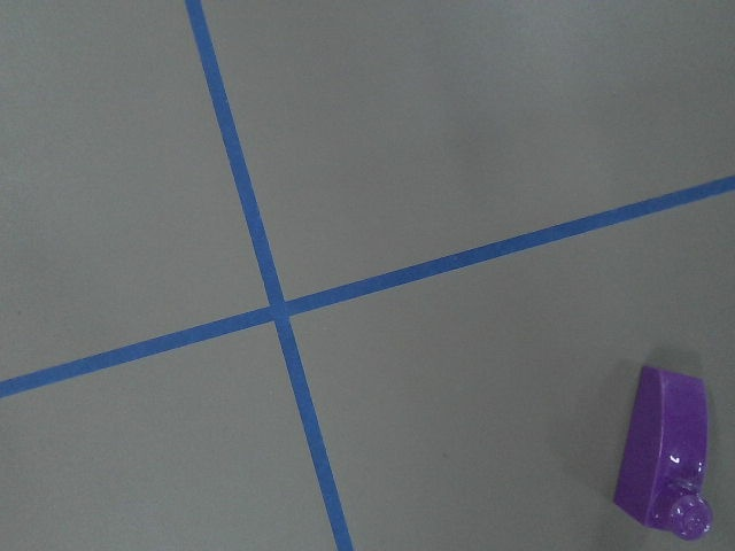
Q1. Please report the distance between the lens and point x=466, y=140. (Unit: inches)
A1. Point x=466, y=140 sits about 14.0 in away.

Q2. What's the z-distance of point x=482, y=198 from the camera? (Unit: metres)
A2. The camera is 0.356 m from point x=482, y=198.

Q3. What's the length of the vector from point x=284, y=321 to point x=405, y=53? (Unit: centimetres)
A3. roughly 19.5 cm

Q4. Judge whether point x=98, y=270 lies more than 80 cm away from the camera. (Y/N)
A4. N.

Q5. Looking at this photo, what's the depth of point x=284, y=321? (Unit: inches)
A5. The camera is 13.7 in from point x=284, y=321.

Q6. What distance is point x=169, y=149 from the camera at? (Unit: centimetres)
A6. It's roughly 34.5 cm from the lens.

